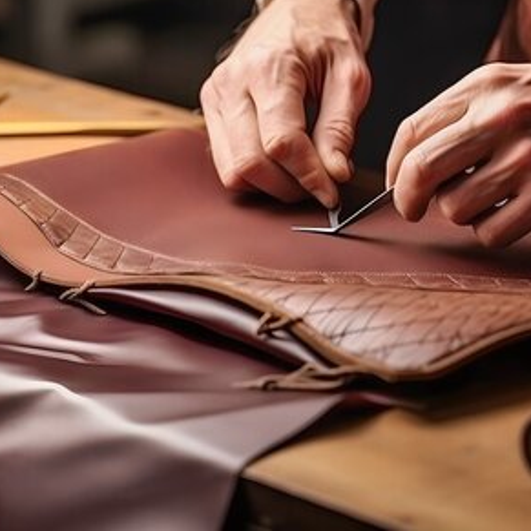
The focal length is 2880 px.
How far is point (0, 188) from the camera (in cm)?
188.4
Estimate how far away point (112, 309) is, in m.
1.760
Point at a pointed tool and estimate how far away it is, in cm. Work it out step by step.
Position in the image: (351, 218)
Edge pixels: (294, 230), (391, 197)
Size in the image = sqrt((391 - 294)^2 + (230 - 197)^2) = 102 px
Real size ≈ 6.5 cm
Distance = focal length * real size / size in the image = 2880 * 6.5 / 102 = 183.5 cm
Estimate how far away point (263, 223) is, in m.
1.848
